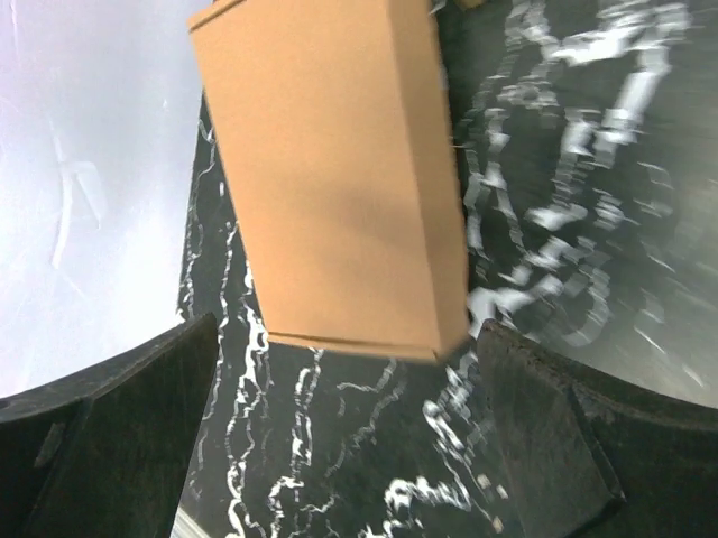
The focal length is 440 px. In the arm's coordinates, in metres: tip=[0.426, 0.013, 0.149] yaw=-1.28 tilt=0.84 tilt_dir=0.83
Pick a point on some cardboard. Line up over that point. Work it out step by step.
Cardboard: at (328, 100)
Going straight down, the gripper lands at: (425, 288)
Error right in the image ≈ -0.049 m
Error up in the image ≈ 0.089 m
Image right, in the arm's axes = (cos(yaw), sin(yaw)) = (cos(-1.28), sin(-1.28)) = (0.287, -0.958)
Image up, in the arm's axes = (-sin(yaw), cos(yaw)) = (0.958, 0.287)
Move = error right × image right + error up × image up = -0.049 × (0.287, -0.958) + 0.089 × (0.958, 0.287) = (0.071, 0.072) m
Goal = tip + move = (0.426, 0.013) + (0.071, 0.072) = (0.497, 0.085) m
Distance to move = √(0.071² + 0.072²) = 0.101 m
Lined up before the move (within 0.02 m)? 0.101 ≥ 0.02, so no
